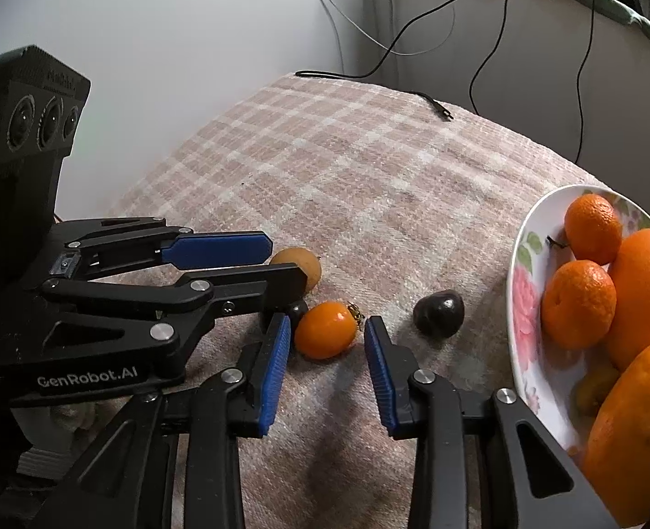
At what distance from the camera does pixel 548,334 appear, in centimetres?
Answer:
9.3 centimetres
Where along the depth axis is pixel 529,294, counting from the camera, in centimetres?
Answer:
10.0 centimetres
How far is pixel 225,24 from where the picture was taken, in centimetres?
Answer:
23.4 centimetres
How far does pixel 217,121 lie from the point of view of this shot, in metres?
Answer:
0.280 metres
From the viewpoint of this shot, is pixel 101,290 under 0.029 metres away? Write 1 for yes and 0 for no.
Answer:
0
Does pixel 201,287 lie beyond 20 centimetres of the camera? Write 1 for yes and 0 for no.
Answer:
0
